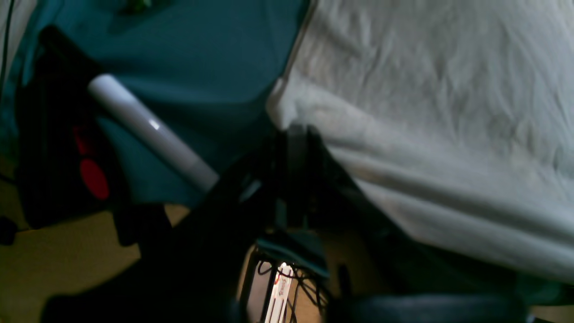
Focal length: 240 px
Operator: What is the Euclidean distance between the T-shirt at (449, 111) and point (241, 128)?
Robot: I'd say 164 millimeters.
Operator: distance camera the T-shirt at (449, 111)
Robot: It's roughly 194 millimeters from the lens.
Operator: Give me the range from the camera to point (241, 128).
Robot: I'd estimate 168 millimeters.
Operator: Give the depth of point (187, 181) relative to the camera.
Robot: 146 millimeters from the camera.
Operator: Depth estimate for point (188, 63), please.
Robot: 164 millimeters, roughly.
